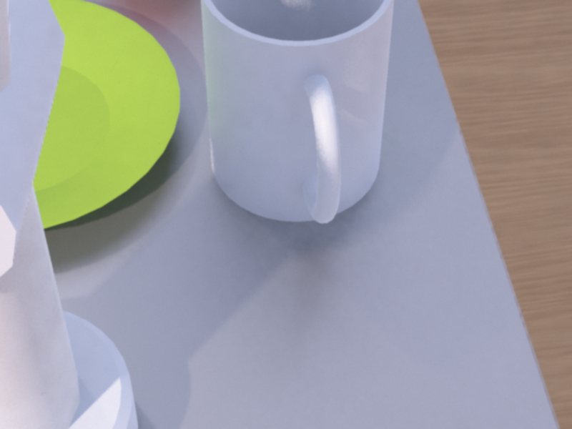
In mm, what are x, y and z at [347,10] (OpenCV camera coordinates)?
(29, -97, 587)

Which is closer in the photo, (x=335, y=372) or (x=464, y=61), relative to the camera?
(x=335, y=372)

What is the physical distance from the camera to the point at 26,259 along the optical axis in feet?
1.315

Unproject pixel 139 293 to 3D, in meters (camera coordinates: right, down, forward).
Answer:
(-0.067, 0.036, 0.566)

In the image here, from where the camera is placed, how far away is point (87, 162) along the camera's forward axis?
2.009 ft

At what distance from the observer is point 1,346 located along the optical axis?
1.369ft

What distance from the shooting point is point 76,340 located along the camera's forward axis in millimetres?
507

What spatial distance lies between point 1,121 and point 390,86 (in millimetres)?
340

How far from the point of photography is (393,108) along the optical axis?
2.108 feet

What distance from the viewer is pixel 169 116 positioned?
613mm

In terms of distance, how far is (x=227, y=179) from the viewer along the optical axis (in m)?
0.594

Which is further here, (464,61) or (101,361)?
(464,61)

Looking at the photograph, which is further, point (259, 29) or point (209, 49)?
point (259, 29)

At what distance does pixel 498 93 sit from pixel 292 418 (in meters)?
1.119

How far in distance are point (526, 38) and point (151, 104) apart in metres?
1.110

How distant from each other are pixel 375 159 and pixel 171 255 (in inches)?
4.25

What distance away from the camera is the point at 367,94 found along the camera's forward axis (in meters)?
0.548
